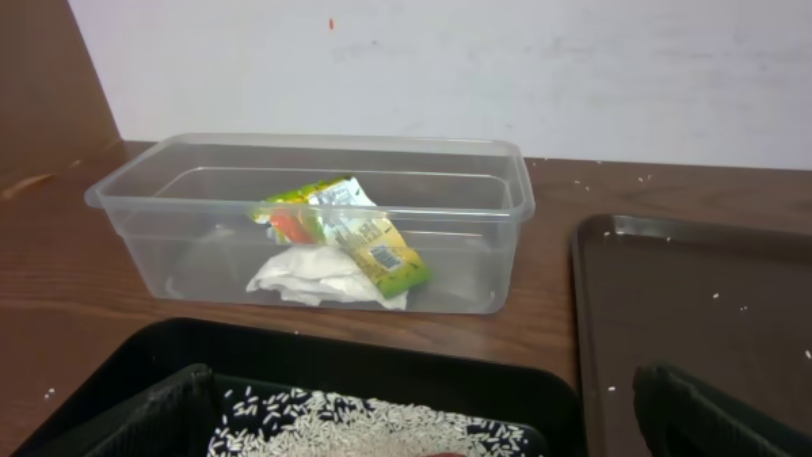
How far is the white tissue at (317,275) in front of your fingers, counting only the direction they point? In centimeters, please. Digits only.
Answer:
21.3
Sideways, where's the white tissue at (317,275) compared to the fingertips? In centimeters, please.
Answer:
left by 8.3
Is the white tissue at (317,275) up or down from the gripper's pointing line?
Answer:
down
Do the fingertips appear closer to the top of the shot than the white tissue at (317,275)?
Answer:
no
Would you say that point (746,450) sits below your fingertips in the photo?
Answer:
yes
